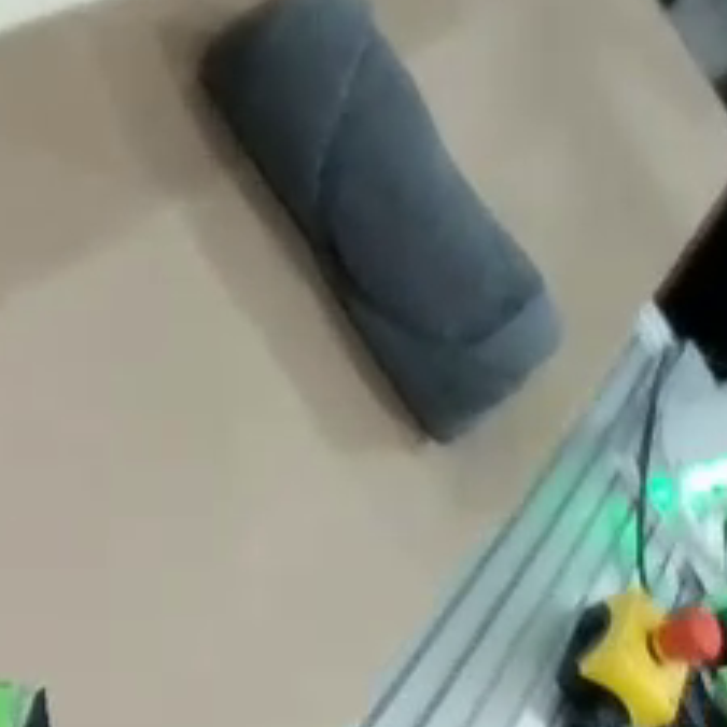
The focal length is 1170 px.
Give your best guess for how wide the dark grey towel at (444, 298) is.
I'd estimate 0.070 m.
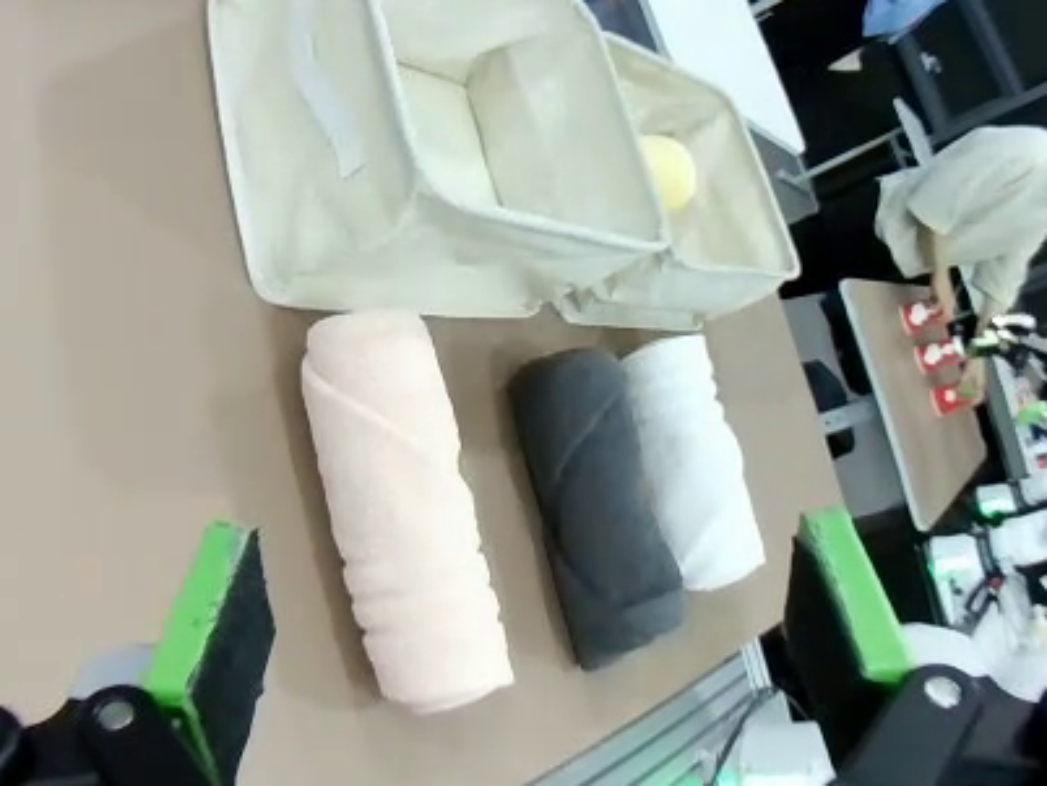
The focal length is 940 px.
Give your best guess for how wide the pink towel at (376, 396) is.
I'd estimate 0.074 m.
